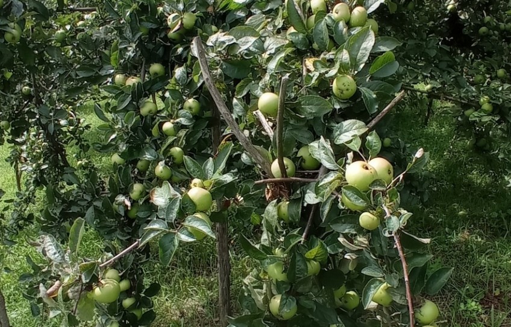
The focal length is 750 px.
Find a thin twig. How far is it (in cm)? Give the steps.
Pixel: (225, 110)
Edges: (193, 42), (270, 176)
Span in pixels = √((270 - 193)² + (176 - 42)²) = 155 px
Real span ≈ 36.8 cm
Distance = focal length × real span / span in pixels = 750 × 36.8 / 155 = 178.1 cm
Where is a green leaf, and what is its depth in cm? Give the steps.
Pixel: (313, 106)
Edges: (297, 106), (332, 107)
Span in pixels = √((332 - 297)² + (107 - 106)²) = 35 px
Real span ≈ 8.1 cm
Distance = focal length × real span / span in pixels = 750 × 8.1 / 35 = 173.6 cm
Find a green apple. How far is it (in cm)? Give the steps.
Pixel: (360, 175)
Edges: (346, 170), (375, 178)
Span in pixels = √((375 - 346)² + (178 - 170)²) = 30 px
Real span ≈ 6.4 cm
Distance = focal length × real span / span in pixels = 750 × 6.4 / 30 = 160.0 cm
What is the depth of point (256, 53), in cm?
198.7
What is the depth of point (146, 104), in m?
2.301
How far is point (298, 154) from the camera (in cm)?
186.0
